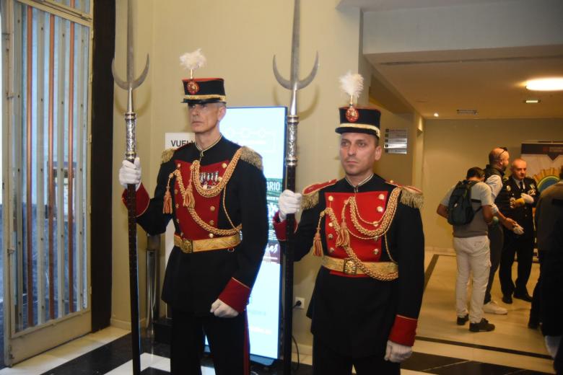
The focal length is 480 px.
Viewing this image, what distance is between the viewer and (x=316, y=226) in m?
2.04

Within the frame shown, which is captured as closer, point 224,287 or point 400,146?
point 224,287

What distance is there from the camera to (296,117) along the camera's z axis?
1.73 metres

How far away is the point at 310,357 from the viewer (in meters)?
3.45

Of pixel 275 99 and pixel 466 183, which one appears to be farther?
pixel 466 183

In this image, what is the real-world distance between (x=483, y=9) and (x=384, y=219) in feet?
6.92

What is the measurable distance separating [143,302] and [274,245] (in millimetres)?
1422

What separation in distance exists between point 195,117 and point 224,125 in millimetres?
1345

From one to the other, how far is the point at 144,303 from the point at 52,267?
0.80 metres

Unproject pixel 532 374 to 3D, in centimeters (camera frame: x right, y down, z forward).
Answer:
(175, 130, 333)

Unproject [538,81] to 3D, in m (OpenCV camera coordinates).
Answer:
(2.52, -1.04, 4.69)

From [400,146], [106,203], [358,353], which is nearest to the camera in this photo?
[358,353]

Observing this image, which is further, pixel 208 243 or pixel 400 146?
pixel 400 146

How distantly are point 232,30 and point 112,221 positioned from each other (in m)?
1.81

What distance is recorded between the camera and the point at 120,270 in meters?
3.91

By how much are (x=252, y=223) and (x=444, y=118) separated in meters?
7.44

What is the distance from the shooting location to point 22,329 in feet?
10.8

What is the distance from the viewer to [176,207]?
6.73ft

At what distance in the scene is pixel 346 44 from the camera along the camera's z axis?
3.32 m

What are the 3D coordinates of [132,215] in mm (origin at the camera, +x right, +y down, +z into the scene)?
(-646, 120, 2072)

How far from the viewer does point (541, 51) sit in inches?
133

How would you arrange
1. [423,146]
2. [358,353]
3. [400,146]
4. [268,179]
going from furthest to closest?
1. [423,146]
2. [400,146]
3. [268,179]
4. [358,353]

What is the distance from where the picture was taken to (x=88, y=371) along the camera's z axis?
3.18 meters
